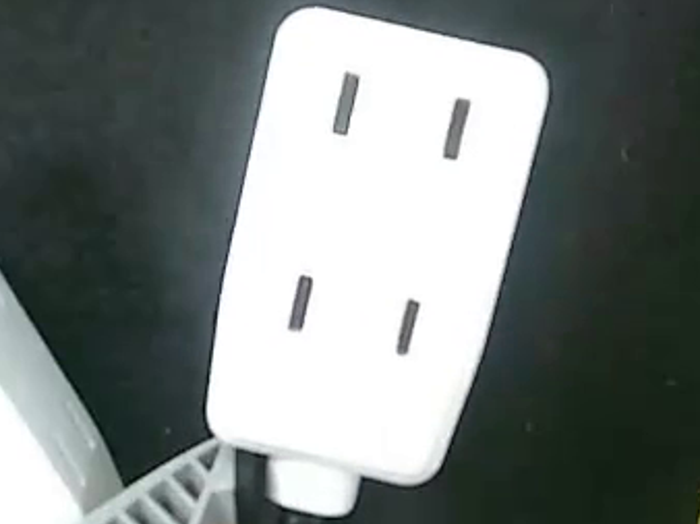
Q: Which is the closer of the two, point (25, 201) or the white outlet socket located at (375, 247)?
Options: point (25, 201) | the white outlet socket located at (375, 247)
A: the white outlet socket located at (375, 247)
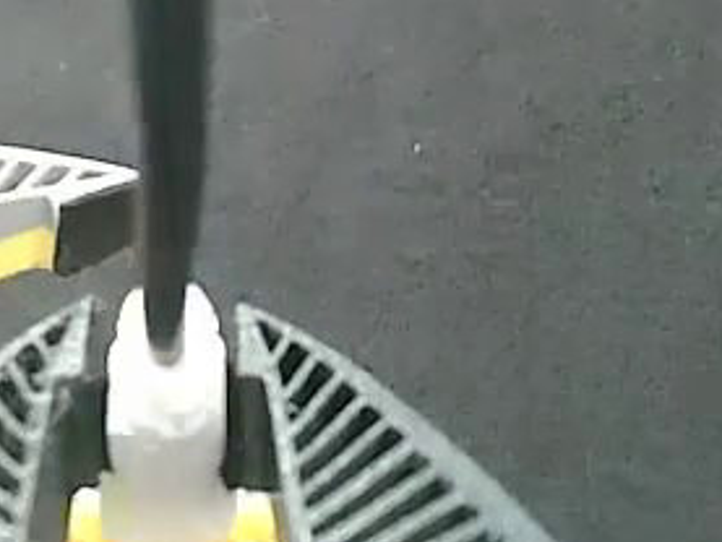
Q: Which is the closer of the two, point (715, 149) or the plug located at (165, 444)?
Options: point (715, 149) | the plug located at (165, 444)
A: the plug located at (165, 444)
